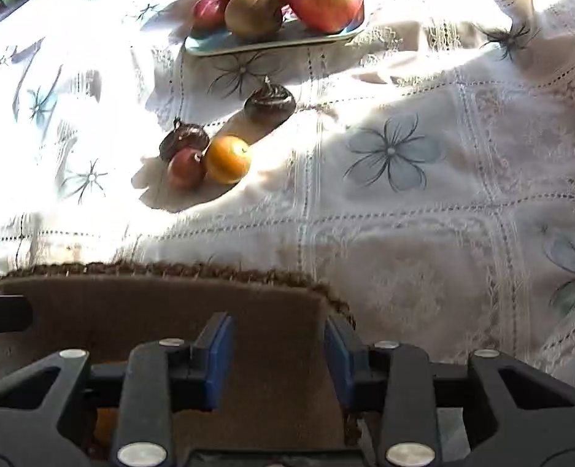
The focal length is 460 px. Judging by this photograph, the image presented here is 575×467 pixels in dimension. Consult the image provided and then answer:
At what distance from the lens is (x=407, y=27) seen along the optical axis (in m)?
0.397

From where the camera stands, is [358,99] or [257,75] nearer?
[358,99]

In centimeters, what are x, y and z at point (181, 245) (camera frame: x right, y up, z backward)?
(-8.2, -1.0, -34.9)

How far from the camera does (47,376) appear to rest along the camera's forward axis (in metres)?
0.080

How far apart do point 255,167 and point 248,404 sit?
0.639ft

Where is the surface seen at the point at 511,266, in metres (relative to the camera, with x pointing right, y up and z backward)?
(0.144, -0.022, -0.269)

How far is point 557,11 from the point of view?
0.357 meters

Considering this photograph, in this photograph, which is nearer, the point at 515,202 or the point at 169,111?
the point at 515,202

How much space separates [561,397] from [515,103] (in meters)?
0.344

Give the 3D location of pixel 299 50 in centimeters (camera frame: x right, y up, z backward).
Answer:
(1.2, 17.9, -42.3)

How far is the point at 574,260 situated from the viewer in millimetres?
266

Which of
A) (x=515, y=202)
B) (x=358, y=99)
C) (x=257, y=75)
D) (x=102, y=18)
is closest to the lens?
(x=515, y=202)

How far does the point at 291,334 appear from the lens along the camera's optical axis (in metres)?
0.252

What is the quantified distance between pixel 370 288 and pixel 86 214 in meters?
0.250

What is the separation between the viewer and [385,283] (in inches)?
11.36

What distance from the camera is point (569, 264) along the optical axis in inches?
10.43

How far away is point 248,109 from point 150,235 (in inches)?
5.65

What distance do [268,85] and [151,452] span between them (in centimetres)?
37.1

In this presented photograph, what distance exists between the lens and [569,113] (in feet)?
1.077

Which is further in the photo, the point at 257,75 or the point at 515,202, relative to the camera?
the point at 257,75

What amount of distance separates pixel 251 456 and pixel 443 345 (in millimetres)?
234

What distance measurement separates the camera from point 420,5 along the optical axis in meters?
0.402

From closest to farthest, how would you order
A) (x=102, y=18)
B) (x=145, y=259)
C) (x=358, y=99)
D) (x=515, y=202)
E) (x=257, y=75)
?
(x=515, y=202), (x=145, y=259), (x=358, y=99), (x=257, y=75), (x=102, y=18)
